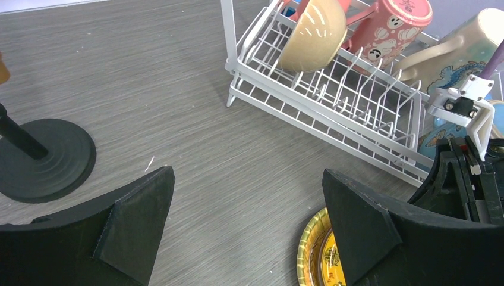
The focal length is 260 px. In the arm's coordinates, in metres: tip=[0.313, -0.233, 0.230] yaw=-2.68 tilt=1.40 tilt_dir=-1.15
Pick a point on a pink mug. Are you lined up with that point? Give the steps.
Pink mug: at (394, 20)
Spot straight below the gripper: (213, 238)
Offset right in the image: about 0.226 m
Offset up in the image: about 0.280 m
Image right, in the arm's axes = (cos(yaw), sin(yaw)) = (cos(-2.68), sin(-2.68)) = (-0.895, -0.445)
Image up, in the arm's axes = (-sin(yaw), cos(yaw)) = (0.445, -0.895)
Move = offset right * image right + offset up * image up = 0.226 * (-0.895, -0.445) + 0.280 * (0.445, -0.895) = (-0.078, -0.351) m
New position = tip + move = (0.313, -0.233) + (-0.078, -0.351) = (0.235, -0.584) m
Distance to move = sqrt((-0.078)^2 + (-0.351)^2) = 0.360 m
Lined up (within 0.02 m)? 0.360 >= 0.02, so no
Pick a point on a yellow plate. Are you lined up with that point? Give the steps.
Yellow plate: at (331, 269)
Spot straight below the gripper: (213, 238)
Offset right in the image: about 0.145 m
Offset up in the image: about -0.036 m
Image right, in the arm's axes = (cos(yaw), sin(yaw)) = (cos(-2.68), sin(-2.68)) = (-0.895, -0.445)
Image up, in the arm's axes = (-sin(yaw), cos(yaw)) = (0.445, -0.895)
Move = offset right * image right + offset up * image up = 0.145 * (-0.895, -0.445) + (-0.036) * (0.445, -0.895) = (-0.146, -0.032) m
New position = tip + move = (0.313, -0.233) + (-0.146, -0.032) = (0.167, -0.265) m
Distance to move = sqrt((-0.146)^2 + (-0.032)^2) = 0.149 m
Lined up (within 0.02 m)? 0.149 >= 0.02, so no
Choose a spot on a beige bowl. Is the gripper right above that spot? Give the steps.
Beige bowl: at (319, 33)
Spot straight below the gripper: (213, 238)
Offset right in the image: about 0.096 m
Offset up in the image: about 0.208 m
Image right, in the arm's axes = (cos(yaw), sin(yaw)) = (cos(-2.68), sin(-2.68)) = (-0.895, -0.445)
Image up, in the arm's axes = (-sin(yaw), cos(yaw)) = (0.445, -0.895)
Move = offset right * image right + offset up * image up = 0.096 * (-0.895, -0.445) + 0.208 * (0.445, -0.895) = (0.007, -0.229) m
New position = tip + move = (0.313, -0.233) + (0.007, -0.229) = (0.320, -0.462) m
Distance to move = sqrt(0.007^2 + (-0.229)^2) = 0.229 m
Lined up (within 0.02 m)? 0.229 >= 0.02, so no
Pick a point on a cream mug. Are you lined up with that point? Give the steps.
Cream mug: at (441, 65)
Spot straight below the gripper: (213, 238)
Offset right in the image: about 0.325 m
Offset up in the image: about 0.244 m
Image right, in the arm's axes = (cos(yaw), sin(yaw)) = (cos(-2.68), sin(-2.68)) = (-0.895, -0.445)
Image up, in the arm's axes = (-sin(yaw), cos(yaw)) = (0.445, -0.895)
Move = offset right * image right + offset up * image up = 0.325 * (-0.895, -0.445) + 0.244 * (0.445, -0.895) = (-0.182, -0.363) m
New position = tip + move = (0.313, -0.233) + (-0.182, -0.363) = (0.131, -0.596) m
Distance to move = sqrt((-0.182)^2 + (-0.363)^2) = 0.406 m
Lined up (within 0.02 m)? 0.406 >= 0.02, so no
